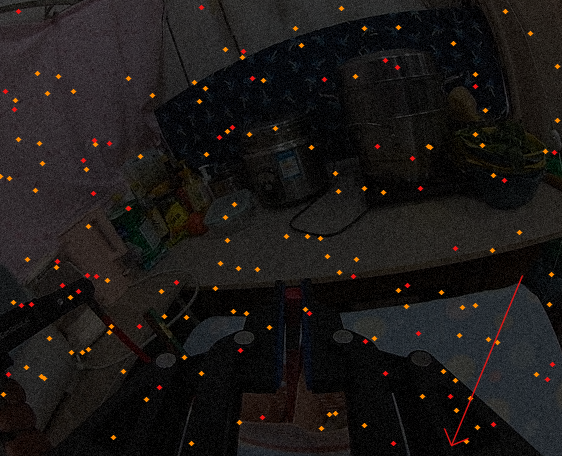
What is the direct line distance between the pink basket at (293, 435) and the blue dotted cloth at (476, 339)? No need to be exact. Roughly 0.28 metres
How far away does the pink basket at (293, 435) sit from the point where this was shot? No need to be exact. Roughly 0.18 metres
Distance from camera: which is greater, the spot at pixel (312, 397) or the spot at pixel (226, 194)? The spot at pixel (226, 194)
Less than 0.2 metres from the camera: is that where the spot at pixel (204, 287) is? No
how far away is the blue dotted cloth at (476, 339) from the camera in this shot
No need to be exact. Roughly 0.25 metres
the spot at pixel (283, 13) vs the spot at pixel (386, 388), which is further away The spot at pixel (283, 13)
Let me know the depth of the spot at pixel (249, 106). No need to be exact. Roughly 0.90 metres
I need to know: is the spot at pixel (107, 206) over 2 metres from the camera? No
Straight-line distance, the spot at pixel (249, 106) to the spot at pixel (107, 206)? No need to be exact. Roughly 0.67 metres
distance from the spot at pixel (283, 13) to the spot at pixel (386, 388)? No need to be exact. Roughly 1.14 metres
